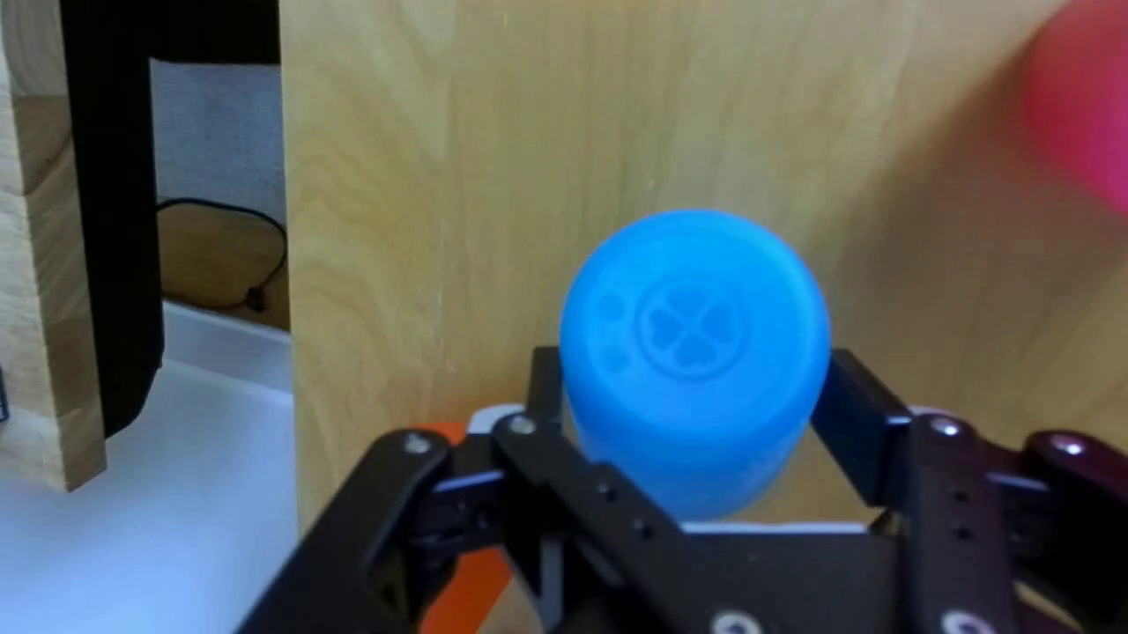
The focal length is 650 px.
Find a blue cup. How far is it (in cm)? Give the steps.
Location: (696, 335)
Endpoints: (573, 281), (804, 426)
Apparent size = sqrt((804 - 573)^2 + (426 - 281)^2) = 273 px
True size: about 5.6 cm
Depth = focal length * true size / apparent size = 650 * 5.6 / 273 = 13.3 cm
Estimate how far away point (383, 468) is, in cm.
10.7
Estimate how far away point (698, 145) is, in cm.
20.8
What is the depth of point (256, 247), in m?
1.216
